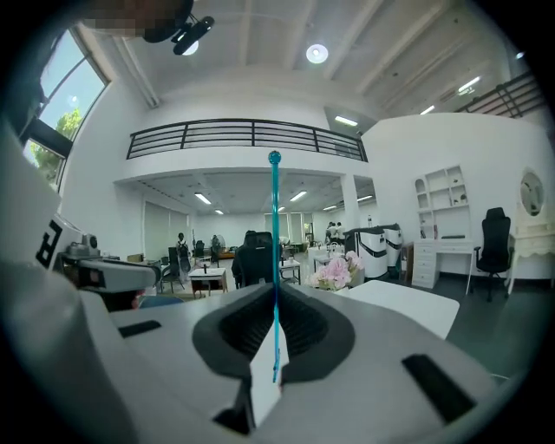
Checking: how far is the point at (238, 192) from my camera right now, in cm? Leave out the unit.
409.9

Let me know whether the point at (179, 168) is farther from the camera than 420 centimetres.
no

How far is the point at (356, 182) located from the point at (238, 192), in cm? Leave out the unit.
384.9

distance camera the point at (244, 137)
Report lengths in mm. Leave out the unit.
2415

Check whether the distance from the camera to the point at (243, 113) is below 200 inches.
yes

